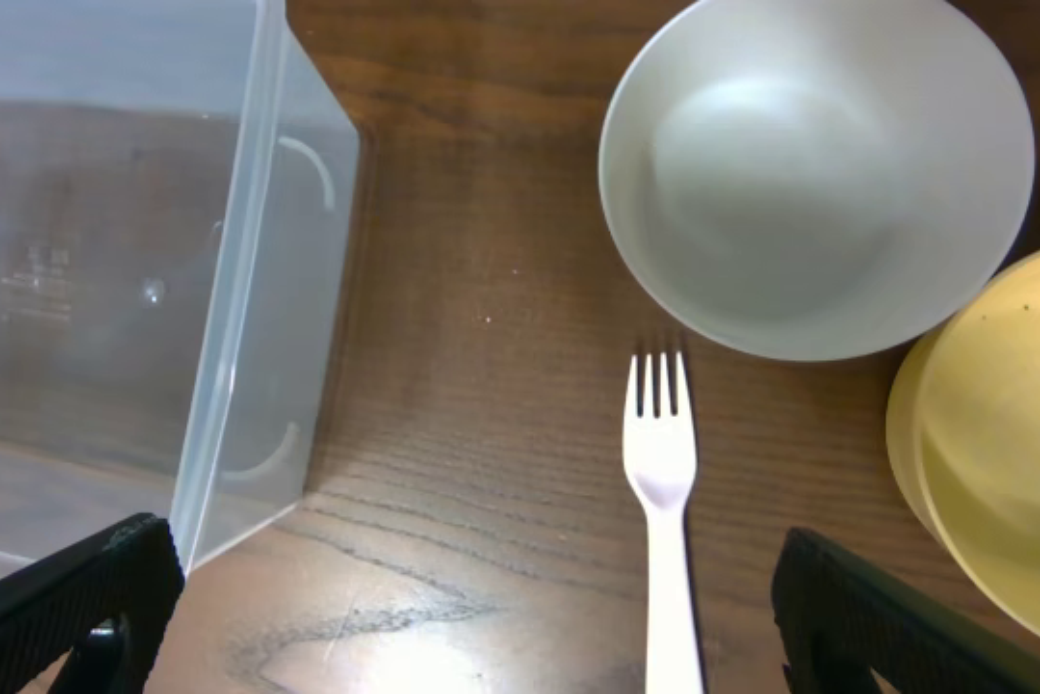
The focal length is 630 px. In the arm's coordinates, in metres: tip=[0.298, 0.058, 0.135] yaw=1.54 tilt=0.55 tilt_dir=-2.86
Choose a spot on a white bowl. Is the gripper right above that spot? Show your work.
White bowl: at (815, 174)
Spot straight below the gripper: (537, 471)
Gap right in the image ~ 0.102 m
Gap up in the image ~ 0.109 m
Image right, in the arm's axes = (cos(yaw), sin(yaw)) = (cos(1.54), sin(1.54)) = (0.031, 1.000)
Image up, in the arm's axes = (-sin(yaw), cos(yaw)) = (-1.000, 0.031)
Move = gap right * image right + gap up * image up = 0.102 * (0.031, 1.000) + 0.109 * (-1.000, 0.031) = (-0.106, 0.105) m
New position = tip + move = (0.298, 0.058) + (-0.106, 0.105) = (0.192, 0.163) m
Distance to move = sqrt((-0.106)**2 + 0.105**2) = 0.149 m
Lined up (within 0.02 m)? 0.149 >= 0.02, so no
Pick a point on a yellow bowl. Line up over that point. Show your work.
Yellow bowl: at (1004, 442)
Spot straight below the gripper: (537, 471)
Gap right in the image ~ 0.158 m
Gap up in the image ~ 0.014 m
Image right, in the arm's axes = (cos(yaw), sin(yaw)) = (cos(1.54), sin(1.54)) = (0.031, 1.000)
Image up, in the arm's axes = (-sin(yaw), cos(yaw)) = (-1.000, 0.031)
Move = gap right * image right + gap up * image up = 0.158 * (0.031, 1.000) + 0.014 * (-1.000, 0.031) = (-0.009, 0.158) m
New position = tip + move = (0.298, 0.058) + (-0.009, 0.158) = (0.289, 0.216) m
Distance to move = sqrt((-0.009)**2 + 0.158**2) = 0.158 m
Lined up before the move (within 0.02 m)? 0.158 >= 0.02, so no
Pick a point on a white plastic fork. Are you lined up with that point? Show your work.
White plastic fork: at (665, 521)
Spot straight below the gripper: (537, 471)
Gap right in the image ~ 0.047 m
Gap up in the image ~ -0.017 m
Image right, in the arm's axes = (cos(yaw), sin(yaw)) = (cos(1.54), sin(1.54)) = (0.031, 1.000)
Image up, in the arm's axes = (-sin(yaw), cos(yaw)) = (-1.000, 0.031)
Move = gap right * image right + gap up * image up = 0.047 * (0.031, 1.000) + (-0.017) * (-1.000, 0.031) = (0.018, 0.046) m
New position = tip + move = (0.298, 0.058) + (0.018, 0.046) = (0.316, 0.104) m
Distance to move = sqrt(0.018**2 + 0.046**2) = 0.049 m
Lined up (within 0.02 m)? 0.049 >= 0.02, so no
